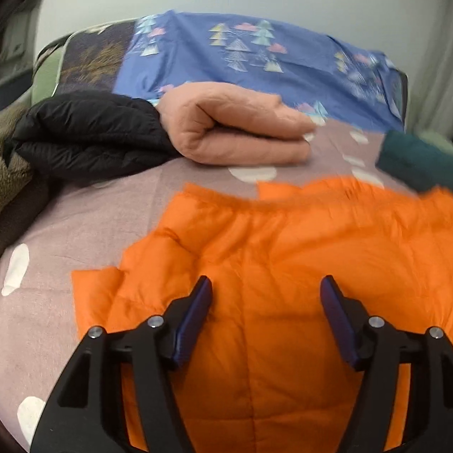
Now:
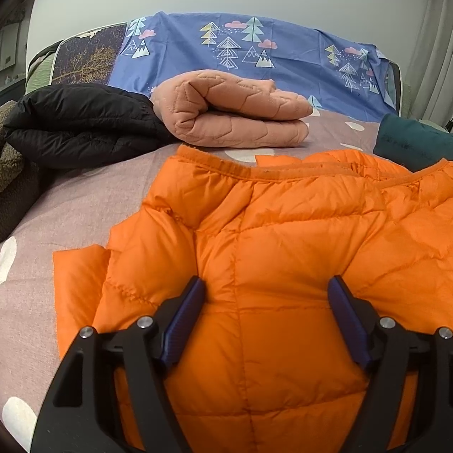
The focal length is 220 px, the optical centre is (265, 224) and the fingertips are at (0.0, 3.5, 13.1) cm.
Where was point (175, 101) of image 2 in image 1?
[182, 121]
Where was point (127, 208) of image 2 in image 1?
[136, 227]
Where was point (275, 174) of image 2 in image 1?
[273, 206]
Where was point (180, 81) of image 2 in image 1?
[187, 100]
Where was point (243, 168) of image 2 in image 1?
[243, 202]
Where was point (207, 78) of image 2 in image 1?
[214, 99]
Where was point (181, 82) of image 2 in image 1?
[188, 101]
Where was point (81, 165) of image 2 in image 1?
[90, 178]
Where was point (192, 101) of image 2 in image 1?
[199, 122]
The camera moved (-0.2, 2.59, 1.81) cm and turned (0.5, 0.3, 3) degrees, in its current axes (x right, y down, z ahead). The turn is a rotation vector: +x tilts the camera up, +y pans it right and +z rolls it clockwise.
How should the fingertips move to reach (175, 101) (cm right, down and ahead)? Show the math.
Match in image 1: (182, 121)
Lens distortion: too large to triangulate
Depth ~ 20.3 cm
Right of the camera ~ -10.1 cm
Down from the camera ~ -13.8 cm
From the fingertips = (right, down, depth) - fingertips = (-10.1, -13.8, 20.3) - (0.0, 3.5, 13.1) = (-10.1, -17.3, 7.2) cm
Would closing now pinch that exact spot? no
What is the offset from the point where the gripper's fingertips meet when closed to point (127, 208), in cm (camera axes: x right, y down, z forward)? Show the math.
Match in image 1: (136, 227)
Lens distortion: too large to triangulate
Depth ~ 17.2 cm
Right of the camera ~ -12.7 cm
Down from the camera ~ -1.5 cm
From the fingertips = (right, down, depth) - fingertips = (-12.7, -1.5, 17.2) - (0.0, 3.5, 13.1) = (-12.7, -5.0, 4.1) cm
Would closing now pinch that exact spot? no
